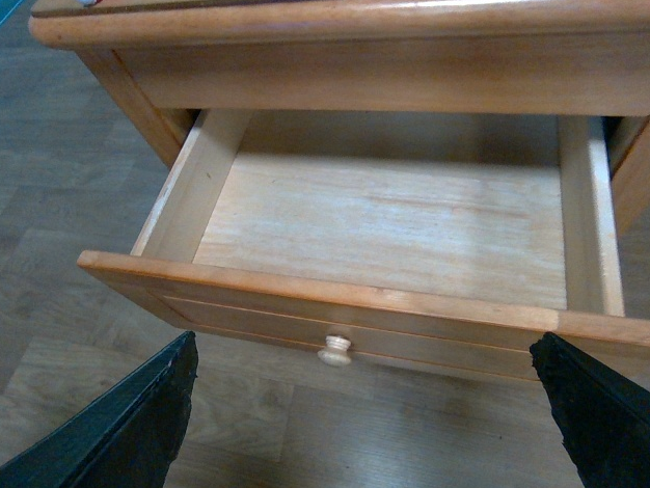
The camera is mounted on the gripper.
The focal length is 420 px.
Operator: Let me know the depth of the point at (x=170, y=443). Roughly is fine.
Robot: Around 9 cm
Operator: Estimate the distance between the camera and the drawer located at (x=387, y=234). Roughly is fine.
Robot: Around 38 cm
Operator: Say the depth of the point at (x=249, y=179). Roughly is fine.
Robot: Around 44 cm
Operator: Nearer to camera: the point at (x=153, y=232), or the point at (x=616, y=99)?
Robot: The point at (x=616, y=99)
